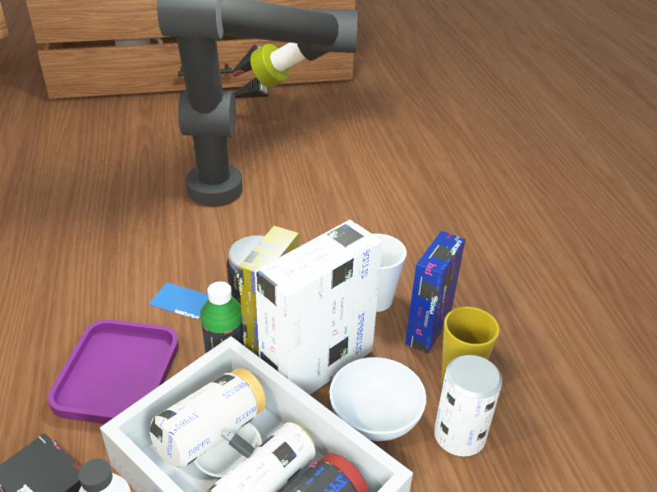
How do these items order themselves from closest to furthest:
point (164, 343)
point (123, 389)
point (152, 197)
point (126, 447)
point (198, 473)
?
point (126, 447) < point (198, 473) < point (123, 389) < point (164, 343) < point (152, 197)

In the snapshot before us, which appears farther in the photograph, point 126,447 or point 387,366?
point 387,366

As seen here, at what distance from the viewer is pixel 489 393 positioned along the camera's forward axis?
790 mm

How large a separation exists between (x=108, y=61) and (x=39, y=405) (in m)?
0.881

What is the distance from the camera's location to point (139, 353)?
3.207ft

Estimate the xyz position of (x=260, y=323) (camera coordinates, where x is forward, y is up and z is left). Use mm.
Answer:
(866, -98, 85)

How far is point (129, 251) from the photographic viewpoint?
115.9 centimetres

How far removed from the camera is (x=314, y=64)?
63.97 inches

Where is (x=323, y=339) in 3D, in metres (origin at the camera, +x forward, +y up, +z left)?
(0.884, -0.120, 0.007)

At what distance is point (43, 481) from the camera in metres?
0.788

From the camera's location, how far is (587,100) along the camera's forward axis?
1.644 meters

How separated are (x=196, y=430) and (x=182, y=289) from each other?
35.0cm

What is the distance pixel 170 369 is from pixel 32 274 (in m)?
0.321

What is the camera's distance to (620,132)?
152.6 centimetres

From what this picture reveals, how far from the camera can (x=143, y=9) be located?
4.856 ft

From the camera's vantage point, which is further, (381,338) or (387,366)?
(381,338)

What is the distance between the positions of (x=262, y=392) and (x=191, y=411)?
0.097 metres
